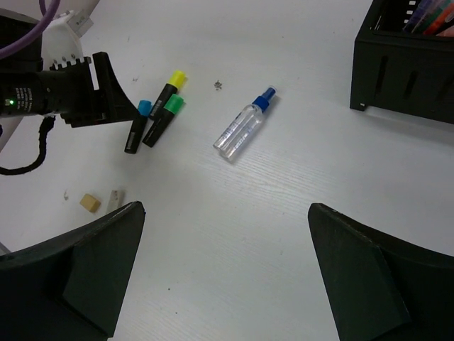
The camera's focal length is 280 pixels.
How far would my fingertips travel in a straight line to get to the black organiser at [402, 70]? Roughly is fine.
Around 265 millimeters.

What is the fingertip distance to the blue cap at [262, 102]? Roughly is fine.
Around 307 millimeters.

